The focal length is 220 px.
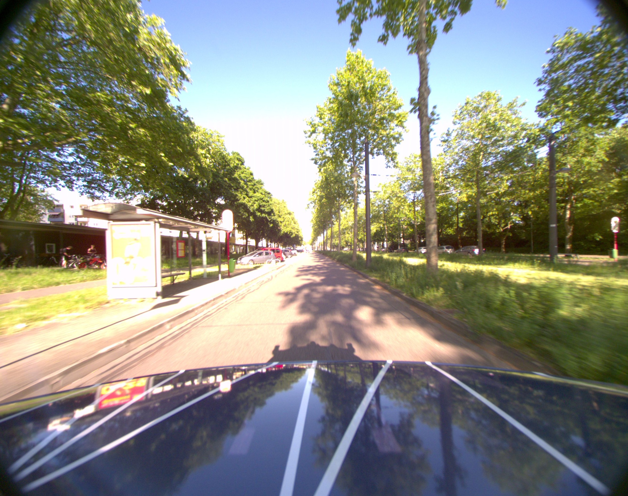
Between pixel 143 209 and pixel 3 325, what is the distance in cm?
2082

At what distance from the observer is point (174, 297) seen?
7.40 m

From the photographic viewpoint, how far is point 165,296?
294 inches

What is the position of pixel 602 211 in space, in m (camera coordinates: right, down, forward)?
(31.86, -4.34, 24.45)

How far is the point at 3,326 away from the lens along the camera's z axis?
14.1 ft

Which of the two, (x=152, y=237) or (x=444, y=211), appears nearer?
(x=152, y=237)

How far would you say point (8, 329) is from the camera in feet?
13.6

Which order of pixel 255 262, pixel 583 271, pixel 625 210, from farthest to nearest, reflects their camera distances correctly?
pixel 625 210 > pixel 255 262 > pixel 583 271

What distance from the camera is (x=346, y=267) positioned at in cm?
1760

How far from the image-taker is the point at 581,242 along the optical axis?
84.2 ft

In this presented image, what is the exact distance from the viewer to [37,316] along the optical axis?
492 centimetres

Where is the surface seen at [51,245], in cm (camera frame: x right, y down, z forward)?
(-2412, -48, 2015)

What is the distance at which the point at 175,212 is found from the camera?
2062cm

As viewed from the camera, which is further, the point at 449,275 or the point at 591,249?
the point at 591,249

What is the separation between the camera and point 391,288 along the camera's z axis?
25.3ft

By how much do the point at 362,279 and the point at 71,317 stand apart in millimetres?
10205

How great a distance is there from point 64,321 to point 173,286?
14.2 ft

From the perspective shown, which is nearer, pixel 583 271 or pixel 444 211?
pixel 583 271

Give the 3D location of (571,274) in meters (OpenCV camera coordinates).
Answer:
(12.03, 1.13, 10.37)

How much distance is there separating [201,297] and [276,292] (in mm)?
2713

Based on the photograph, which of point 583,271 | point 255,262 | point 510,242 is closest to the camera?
point 583,271

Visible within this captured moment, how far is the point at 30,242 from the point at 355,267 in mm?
27881

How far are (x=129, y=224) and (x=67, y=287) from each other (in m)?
6.24
